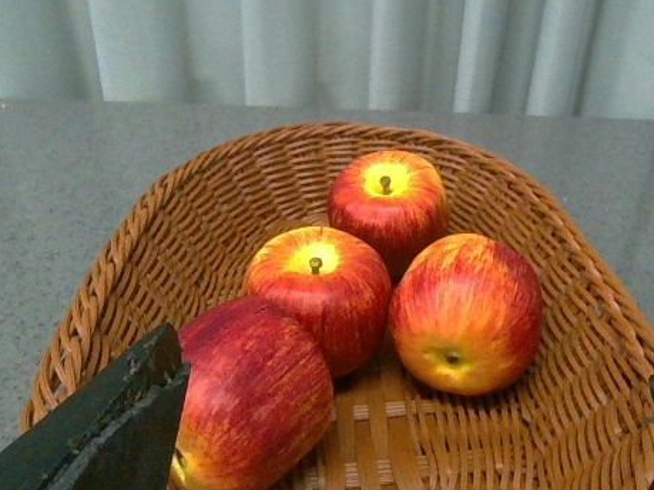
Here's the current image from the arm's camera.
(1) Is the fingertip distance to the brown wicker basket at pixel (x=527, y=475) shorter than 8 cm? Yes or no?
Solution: no
